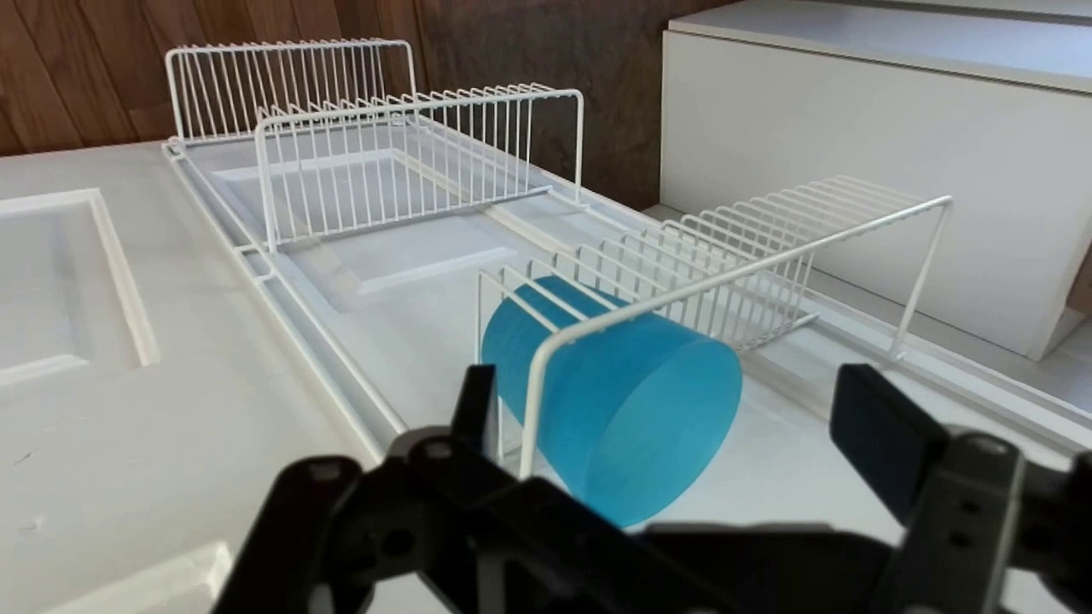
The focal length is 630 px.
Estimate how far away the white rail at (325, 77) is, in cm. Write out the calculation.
Real size: about 32.2 cm
Endpoints: (171, 97), (413, 67)
Apparent size = sqrt((413 - 171)^2 + (97 - 67)^2) = 244 px
Distance = focal length * real size / apparent size = 630 * 32.2 / 244 = 83.1 cm
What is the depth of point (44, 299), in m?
0.441
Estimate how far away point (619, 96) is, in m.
1.207
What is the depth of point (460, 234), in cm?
56.4
